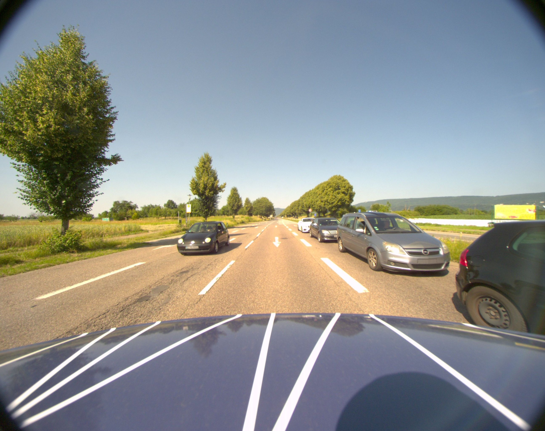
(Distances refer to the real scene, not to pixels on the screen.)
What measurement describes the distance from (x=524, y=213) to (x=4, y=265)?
39.5 meters

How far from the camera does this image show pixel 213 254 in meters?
8.26

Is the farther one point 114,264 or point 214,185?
point 214,185

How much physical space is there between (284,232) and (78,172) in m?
15.3

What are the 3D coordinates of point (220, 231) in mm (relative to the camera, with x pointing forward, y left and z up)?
(10772, 2989, -776)

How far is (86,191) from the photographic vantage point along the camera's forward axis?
32.1 feet

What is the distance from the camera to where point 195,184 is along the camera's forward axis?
90.4 feet

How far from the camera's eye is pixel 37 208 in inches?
349

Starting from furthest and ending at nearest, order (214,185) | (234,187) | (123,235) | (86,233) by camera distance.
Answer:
(234,187) → (214,185) → (123,235) → (86,233)

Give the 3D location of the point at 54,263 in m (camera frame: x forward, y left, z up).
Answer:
(7.73, 8.84, -1.85)

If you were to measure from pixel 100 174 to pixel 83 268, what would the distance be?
5911 millimetres

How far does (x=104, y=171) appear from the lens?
10.6m

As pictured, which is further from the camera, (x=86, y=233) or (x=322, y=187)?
(x=322, y=187)

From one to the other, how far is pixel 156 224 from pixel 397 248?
42.2m

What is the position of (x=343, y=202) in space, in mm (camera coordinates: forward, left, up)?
(66791, -24277, 5070)

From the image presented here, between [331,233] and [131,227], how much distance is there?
22.4 meters

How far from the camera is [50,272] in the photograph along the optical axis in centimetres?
670

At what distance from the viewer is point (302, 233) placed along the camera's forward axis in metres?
17.8

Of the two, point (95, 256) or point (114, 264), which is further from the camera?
point (95, 256)

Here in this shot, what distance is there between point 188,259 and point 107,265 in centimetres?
292

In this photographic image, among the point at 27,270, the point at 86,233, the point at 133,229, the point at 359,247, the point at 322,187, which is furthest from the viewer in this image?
the point at 322,187

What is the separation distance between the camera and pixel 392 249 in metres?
4.66

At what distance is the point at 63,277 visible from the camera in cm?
599
